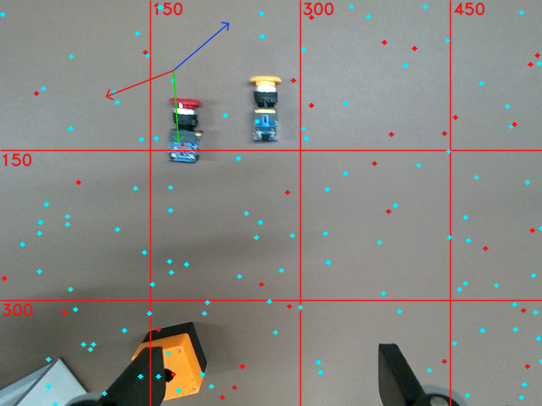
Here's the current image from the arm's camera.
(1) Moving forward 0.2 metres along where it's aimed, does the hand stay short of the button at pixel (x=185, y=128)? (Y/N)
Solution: Y
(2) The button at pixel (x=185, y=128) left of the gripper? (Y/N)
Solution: Y
